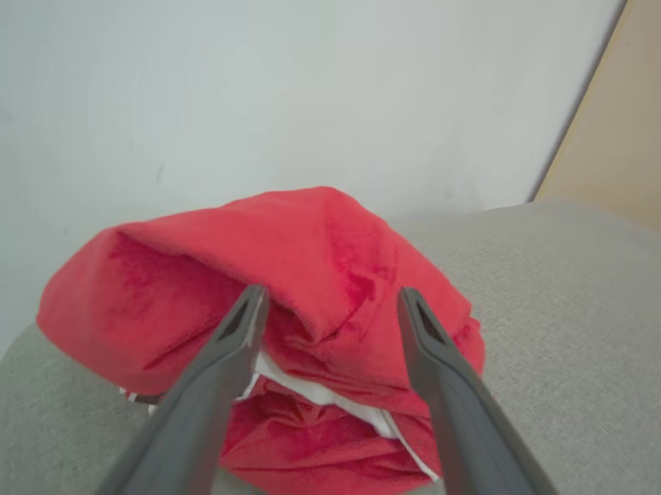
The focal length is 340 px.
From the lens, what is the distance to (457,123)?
28.30 inches

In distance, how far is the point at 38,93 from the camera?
1.203 feet

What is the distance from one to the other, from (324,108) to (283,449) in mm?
531

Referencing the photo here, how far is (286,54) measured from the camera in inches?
19.25

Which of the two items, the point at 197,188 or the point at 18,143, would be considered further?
the point at 197,188

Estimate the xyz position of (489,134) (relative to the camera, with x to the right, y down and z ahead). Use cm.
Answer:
(36.7, -26.1, 78.3)

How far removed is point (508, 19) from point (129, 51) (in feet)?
2.169

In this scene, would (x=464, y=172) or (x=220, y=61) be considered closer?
(x=220, y=61)

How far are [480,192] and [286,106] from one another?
0.576m

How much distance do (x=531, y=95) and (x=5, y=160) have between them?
0.965 meters

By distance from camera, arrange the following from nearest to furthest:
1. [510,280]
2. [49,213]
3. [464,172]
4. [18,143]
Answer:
[510,280]
[18,143]
[49,213]
[464,172]

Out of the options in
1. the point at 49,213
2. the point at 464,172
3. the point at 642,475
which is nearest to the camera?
the point at 642,475

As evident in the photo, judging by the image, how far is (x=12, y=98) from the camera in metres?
0.355

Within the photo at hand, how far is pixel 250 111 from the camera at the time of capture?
50.4 cm

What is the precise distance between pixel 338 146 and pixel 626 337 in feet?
1.621

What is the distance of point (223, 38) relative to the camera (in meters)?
0.438

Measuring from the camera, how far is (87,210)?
0.448 metres

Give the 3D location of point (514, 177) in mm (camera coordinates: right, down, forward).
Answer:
(503, -194, 919)

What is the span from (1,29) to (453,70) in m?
0.657

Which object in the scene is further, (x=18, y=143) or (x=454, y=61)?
(x=454, y=61)

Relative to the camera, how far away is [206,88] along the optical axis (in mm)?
457

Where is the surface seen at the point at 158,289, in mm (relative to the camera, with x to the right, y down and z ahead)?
(-65, 16, 126)

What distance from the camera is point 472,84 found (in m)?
0.690
